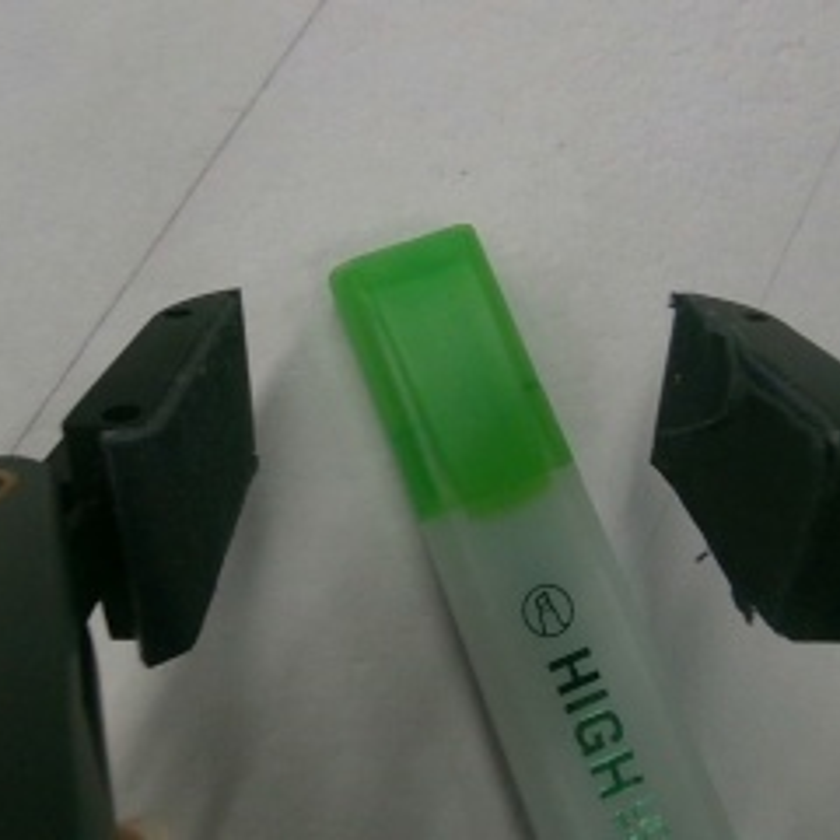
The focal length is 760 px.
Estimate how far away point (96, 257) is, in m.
0.12
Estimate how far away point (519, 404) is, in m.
0.11
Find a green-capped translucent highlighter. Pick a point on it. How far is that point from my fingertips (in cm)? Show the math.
Where the fingertips would meet: at (439, 387), depth ~ 10.8 cm
Green-capped translucent highlighter: at (603, 761), depth ~ 10.0 cm
Ahead = object depth - fingertip depth = 10.0 - 10.8 = -0.8 cm
Right of the fingertips ~ 2.1 cm
Down from the fingertips ~ 5.0 cm
Total distance = sqrt(ahead**2 + right**2 + down**2) = sqrt((-0.8)**2 + 2.1**2 + 5.0**2) = 5.5 cm
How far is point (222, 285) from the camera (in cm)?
12.2
